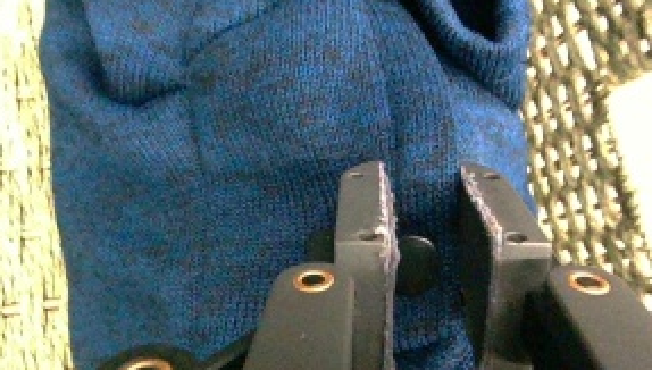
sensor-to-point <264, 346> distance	6 centimetres.
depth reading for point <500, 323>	8 centimetres.
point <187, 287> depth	11 centimetres.
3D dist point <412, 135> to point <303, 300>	6 centimetres.
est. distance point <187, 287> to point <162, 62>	6 centimetres.
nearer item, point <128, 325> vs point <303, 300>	Point <303, 300>.
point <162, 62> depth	14 centimetres.
